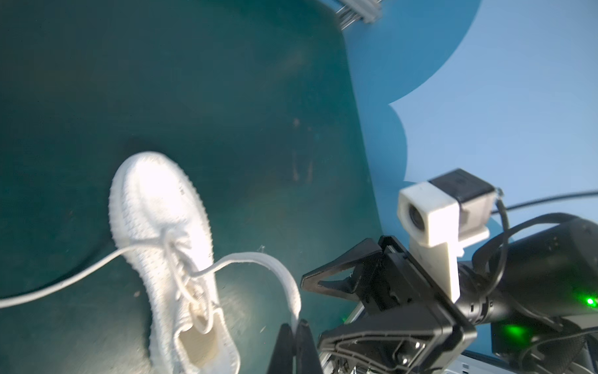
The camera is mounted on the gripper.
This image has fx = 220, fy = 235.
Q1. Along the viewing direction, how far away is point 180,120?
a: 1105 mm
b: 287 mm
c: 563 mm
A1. b

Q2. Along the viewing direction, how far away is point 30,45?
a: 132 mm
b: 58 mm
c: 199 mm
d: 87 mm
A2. c

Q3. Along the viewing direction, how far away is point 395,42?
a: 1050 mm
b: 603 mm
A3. b

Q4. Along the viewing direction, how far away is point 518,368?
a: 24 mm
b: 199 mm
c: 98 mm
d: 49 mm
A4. b

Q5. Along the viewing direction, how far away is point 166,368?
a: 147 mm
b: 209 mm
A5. b

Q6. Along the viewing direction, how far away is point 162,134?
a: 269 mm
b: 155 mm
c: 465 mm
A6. a

